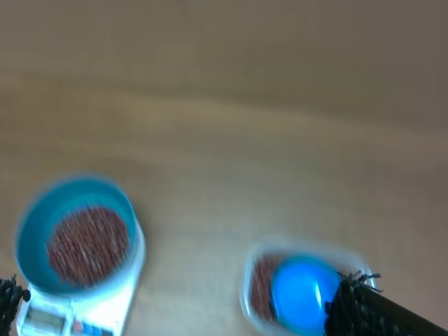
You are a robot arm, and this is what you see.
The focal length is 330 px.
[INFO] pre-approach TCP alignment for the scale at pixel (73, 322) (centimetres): left: 15 and down: 31
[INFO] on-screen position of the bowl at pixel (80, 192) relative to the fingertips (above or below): above
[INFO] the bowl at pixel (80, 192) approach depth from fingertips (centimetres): 36
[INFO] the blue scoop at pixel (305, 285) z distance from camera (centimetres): 43
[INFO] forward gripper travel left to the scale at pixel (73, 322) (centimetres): 26
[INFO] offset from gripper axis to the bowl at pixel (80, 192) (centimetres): left: 15 and down: 15
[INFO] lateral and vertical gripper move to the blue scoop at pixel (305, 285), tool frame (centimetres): right: 17 and down: 24
